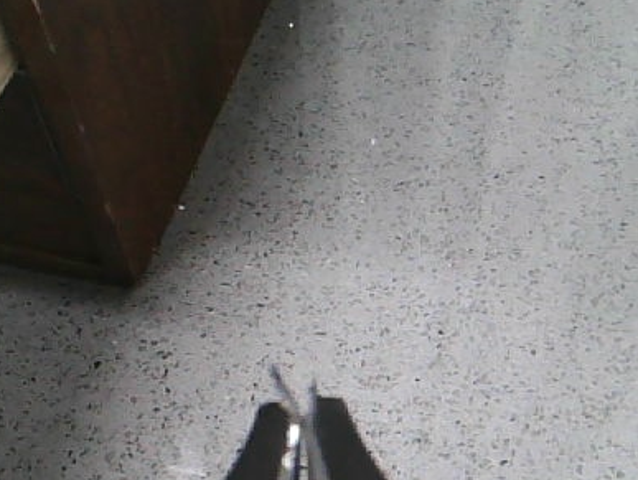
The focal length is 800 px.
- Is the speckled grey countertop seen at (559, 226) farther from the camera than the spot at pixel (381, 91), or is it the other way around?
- The spot at pixel (381, 91).
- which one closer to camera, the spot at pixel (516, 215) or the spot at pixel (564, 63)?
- The spot at pixel (516, 215).
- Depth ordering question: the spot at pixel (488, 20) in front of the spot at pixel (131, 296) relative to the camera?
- No.
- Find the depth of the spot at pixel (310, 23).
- 43.6 cm.
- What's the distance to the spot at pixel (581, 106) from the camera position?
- 39.1 cm.
